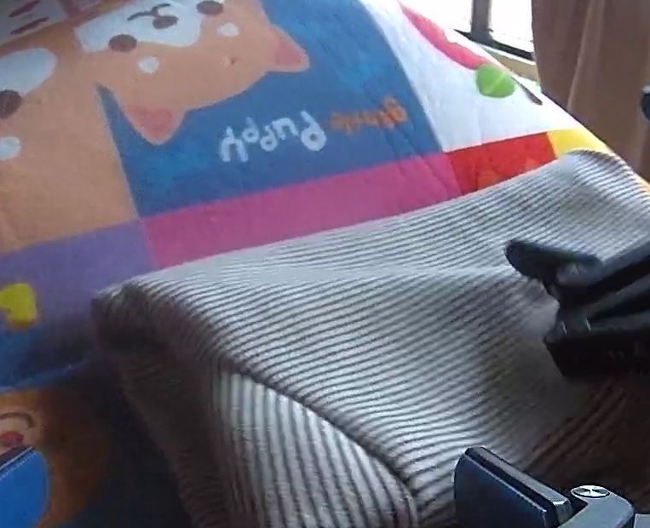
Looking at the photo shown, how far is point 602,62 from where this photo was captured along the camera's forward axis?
0.909 m

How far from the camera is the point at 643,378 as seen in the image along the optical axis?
0.187 meters

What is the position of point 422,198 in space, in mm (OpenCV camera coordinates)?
(57, -38, 370)

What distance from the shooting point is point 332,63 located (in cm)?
38.7

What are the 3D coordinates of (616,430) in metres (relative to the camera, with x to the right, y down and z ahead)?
(0.096, 0.052, 0.188)

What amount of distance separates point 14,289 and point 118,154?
0.090 m

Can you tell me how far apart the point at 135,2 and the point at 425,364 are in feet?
1.008

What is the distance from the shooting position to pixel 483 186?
0.396 meters

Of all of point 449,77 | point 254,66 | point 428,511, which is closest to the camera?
point 428,511

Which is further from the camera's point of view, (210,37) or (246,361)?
(210,37)

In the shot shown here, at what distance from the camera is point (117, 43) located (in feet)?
1.144

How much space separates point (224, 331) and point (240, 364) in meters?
0.016

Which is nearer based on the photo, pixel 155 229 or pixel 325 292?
pixel 325 292

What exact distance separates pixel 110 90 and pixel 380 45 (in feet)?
0.588

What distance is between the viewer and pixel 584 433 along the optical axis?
18.8 cm

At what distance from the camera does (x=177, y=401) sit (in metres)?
0.232

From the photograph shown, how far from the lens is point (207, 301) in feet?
0.769

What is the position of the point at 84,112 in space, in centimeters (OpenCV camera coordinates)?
(-12.6, -8.2, 31.9)

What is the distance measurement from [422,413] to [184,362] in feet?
0.293

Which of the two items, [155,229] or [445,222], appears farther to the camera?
[445,222]

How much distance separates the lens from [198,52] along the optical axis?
0.360m

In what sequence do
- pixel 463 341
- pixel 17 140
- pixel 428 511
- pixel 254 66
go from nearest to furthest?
1. pixel 428 511
2. pixel 463 341
3. pixel 17 140
4. pixel 254 66

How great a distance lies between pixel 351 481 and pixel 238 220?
0.588 ft
